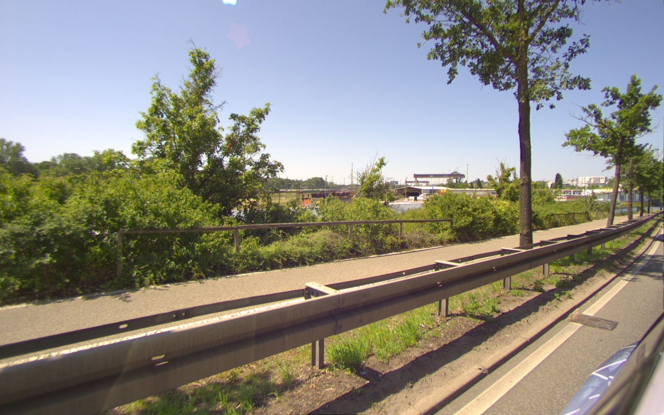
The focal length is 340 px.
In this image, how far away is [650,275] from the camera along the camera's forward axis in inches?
288

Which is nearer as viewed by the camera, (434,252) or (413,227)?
(434,252)

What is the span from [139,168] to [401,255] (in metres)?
7.42

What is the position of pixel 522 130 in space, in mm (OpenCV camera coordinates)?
(4426, -1595, 7816)

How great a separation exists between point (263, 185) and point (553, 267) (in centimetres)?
736

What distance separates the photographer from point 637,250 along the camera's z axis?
1046cm

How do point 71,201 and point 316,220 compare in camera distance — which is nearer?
point 71,201

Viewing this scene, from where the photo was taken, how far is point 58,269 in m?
4.86

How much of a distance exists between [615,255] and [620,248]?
2.08 meters

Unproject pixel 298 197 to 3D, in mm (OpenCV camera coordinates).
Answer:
(-793, -147, 9364)

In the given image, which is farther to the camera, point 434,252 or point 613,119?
point 613,119

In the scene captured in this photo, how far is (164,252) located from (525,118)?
311 inches

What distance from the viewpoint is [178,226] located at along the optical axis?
5741mm

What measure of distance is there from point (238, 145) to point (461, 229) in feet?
27.6

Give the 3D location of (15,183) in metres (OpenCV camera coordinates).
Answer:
(-4.27, -0.27, 4.70)

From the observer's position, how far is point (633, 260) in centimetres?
895

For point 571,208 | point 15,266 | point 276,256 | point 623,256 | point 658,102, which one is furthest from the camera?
point 571,208

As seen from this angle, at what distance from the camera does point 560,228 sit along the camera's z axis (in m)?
18.8

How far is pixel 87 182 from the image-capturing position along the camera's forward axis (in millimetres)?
5459

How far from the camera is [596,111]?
1515 centimetres

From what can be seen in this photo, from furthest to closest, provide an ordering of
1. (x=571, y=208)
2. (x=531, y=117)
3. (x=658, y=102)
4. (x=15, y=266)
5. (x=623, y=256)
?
(x=571, y=208)
(x=658, y=102)
(x=623, y=256)
(x=531, y=117)
(x=15, y=266)

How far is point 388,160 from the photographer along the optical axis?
18.5 meters

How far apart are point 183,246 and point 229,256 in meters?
0.97
